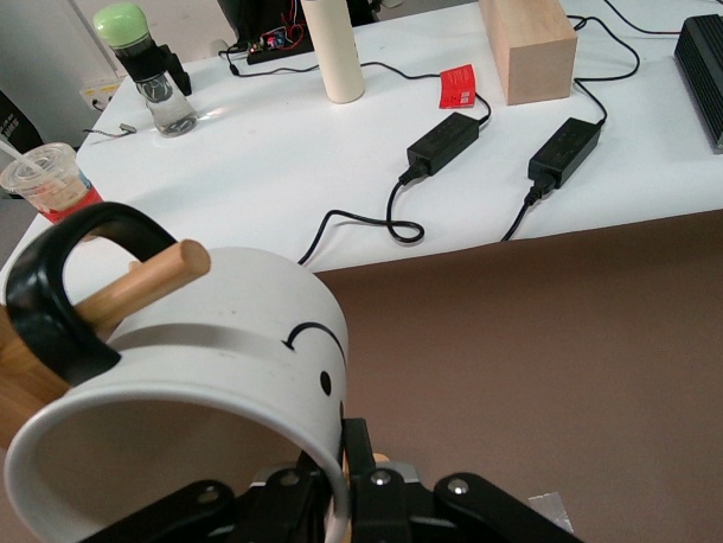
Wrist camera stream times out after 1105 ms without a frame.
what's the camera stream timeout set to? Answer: 1105 ms
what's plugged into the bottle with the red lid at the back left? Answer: The bottle at the back left has a green lid, not a red one, and nothing is plugged into it.
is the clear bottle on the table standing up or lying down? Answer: standing upright
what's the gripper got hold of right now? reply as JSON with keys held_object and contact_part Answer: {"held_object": "white mug", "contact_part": "rim"}
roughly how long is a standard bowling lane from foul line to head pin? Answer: It's 60 feet, or about 18.3 metres.
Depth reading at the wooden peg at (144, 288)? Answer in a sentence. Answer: The range from the camera to the wooden peg at (144, 288) is 4.3 inches.
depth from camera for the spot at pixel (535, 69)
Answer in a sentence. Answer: From where the picture was taken, the spot at pixel (535, 69) is about 26.0 inches away.
